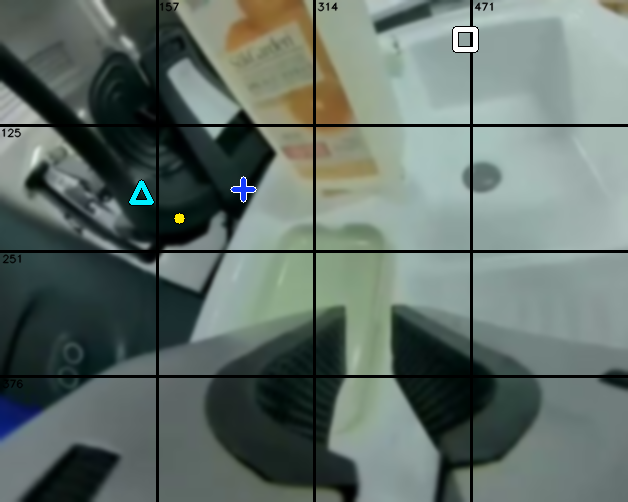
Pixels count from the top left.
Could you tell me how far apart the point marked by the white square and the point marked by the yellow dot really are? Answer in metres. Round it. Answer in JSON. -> {"answer_m": 0.65}
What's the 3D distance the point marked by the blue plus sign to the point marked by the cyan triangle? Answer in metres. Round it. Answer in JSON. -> {"answer_m": 0.22}
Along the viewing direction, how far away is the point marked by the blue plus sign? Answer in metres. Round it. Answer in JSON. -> {"answer_m": 0.53}
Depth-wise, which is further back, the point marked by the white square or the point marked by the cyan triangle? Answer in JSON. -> {"answer": "point marked by the cyan triangle"}
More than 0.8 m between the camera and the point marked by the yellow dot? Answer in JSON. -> {"answer": false}
